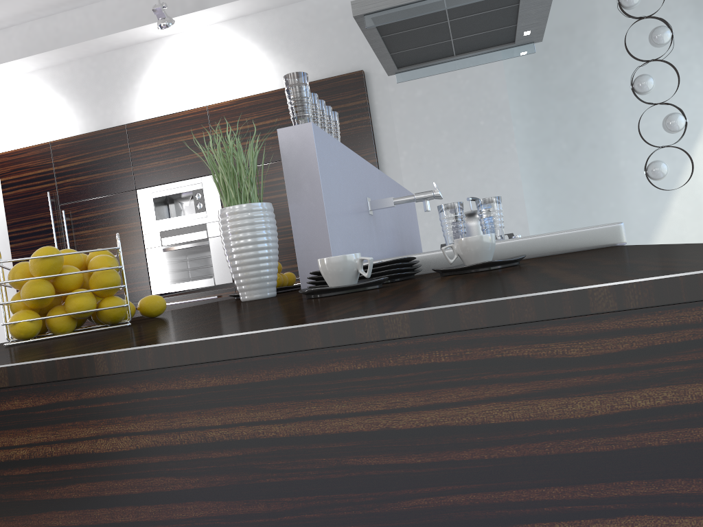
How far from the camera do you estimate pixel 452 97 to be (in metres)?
4.88

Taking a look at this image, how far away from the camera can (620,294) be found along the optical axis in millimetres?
444

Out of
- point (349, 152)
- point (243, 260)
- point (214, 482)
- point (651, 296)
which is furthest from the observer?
point (349, 152)

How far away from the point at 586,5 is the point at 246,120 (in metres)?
3.21

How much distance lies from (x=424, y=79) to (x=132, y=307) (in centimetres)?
408

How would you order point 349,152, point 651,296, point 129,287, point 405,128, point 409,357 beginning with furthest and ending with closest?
1. point 129,287
2. point 405,128
3. point 349,152
4. point 409,357
5. point 651,296

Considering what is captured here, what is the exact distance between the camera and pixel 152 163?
542 centimetres

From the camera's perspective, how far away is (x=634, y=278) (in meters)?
0.46

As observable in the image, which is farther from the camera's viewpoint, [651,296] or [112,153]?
[112,153]

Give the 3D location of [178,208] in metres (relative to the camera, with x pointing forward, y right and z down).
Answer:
(5.66, -1.61, -0.51)

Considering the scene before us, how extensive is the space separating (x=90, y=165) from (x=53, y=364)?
5.52 m

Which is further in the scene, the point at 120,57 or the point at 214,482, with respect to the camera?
the point at 120,57

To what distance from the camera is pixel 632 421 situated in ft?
1.47

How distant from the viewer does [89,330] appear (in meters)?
1.04

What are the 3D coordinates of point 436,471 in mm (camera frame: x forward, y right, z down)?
(482, 67, 165)

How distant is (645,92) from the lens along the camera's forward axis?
4723 mm

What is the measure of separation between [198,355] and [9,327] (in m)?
0.66

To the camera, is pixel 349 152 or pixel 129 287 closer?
pixel 349 152

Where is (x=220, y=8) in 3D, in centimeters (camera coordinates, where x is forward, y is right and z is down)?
(504, -108, -211)

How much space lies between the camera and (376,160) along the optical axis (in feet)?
16.3

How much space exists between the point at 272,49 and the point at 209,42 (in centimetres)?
59

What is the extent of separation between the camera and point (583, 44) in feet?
17.9

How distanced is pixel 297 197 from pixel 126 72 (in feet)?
15.1
